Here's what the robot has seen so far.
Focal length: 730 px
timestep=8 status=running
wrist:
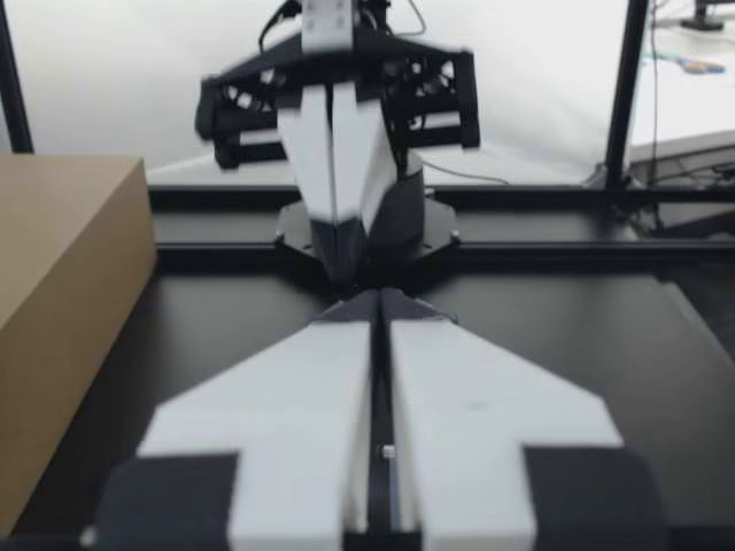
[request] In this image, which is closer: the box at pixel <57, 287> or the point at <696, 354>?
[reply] box at pixel <57, 287>
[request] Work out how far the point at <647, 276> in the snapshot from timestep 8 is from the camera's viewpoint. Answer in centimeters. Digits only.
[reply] 76
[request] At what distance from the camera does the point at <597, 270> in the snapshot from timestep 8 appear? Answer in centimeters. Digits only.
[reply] 77
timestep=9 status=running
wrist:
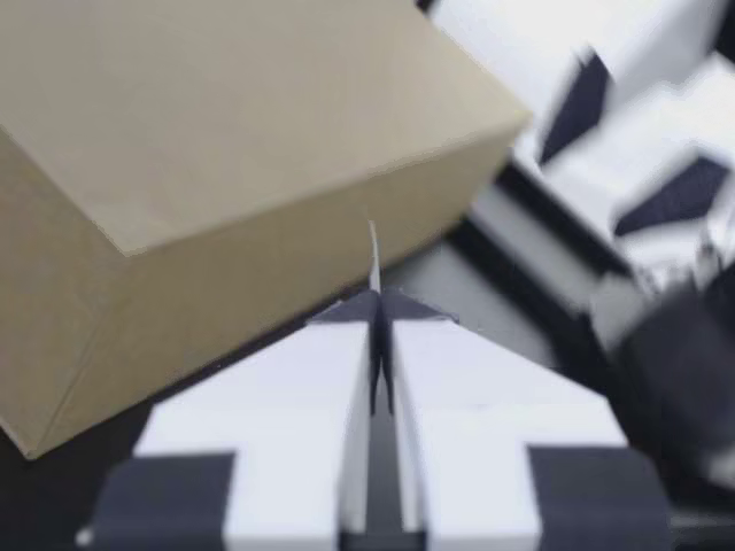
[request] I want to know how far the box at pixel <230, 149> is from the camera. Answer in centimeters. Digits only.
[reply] 30
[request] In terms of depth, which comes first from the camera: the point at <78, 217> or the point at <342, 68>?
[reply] point at <78, 217>
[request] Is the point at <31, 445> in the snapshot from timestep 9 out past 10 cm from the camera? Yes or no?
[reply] yes
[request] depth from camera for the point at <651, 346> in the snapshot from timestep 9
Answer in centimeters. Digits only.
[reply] 58
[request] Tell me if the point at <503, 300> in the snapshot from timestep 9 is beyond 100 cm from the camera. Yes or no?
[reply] no
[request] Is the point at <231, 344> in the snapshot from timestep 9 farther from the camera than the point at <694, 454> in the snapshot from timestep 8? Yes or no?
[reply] no
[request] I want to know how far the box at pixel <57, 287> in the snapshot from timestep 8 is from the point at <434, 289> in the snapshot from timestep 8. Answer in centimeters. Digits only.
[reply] 35
